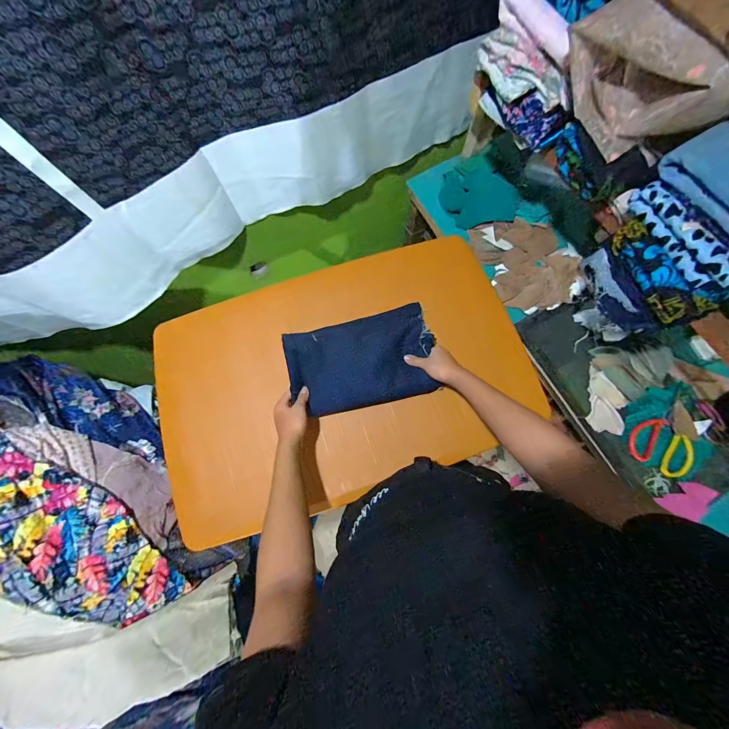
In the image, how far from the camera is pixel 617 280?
525 millimetres

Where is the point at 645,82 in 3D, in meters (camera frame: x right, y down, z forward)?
(0.391, -0.392, 0.431)

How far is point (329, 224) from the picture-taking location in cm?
112.3

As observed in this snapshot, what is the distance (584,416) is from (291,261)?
1.04 m

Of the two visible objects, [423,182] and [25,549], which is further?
[423,182]

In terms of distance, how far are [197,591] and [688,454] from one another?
114.1cm

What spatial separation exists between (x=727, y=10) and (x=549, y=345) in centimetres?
53.8

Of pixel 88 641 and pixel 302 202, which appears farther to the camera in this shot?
pixel 302 202

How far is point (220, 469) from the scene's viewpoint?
2.149ft

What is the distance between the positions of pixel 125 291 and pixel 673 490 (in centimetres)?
131.9

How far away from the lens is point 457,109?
2.745 feet

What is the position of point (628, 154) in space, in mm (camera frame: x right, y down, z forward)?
(414, -329, 485)

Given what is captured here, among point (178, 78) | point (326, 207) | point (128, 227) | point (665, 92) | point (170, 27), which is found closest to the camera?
point (665, 92)

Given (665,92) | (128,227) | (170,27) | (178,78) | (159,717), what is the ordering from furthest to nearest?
(159,717), (128,227), (178,78), (170,27), (665,92)

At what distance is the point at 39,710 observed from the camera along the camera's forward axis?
1.809 feet

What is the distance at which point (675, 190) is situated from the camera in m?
0.45

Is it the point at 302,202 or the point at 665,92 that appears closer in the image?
the point at 665,92

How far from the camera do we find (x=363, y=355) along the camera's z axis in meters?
0.62

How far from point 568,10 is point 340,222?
752 mm

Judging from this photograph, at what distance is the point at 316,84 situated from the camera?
0.60m

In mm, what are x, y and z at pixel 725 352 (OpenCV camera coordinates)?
(605, -20, 519)

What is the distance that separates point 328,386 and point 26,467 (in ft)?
1.90

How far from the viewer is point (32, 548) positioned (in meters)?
0.54
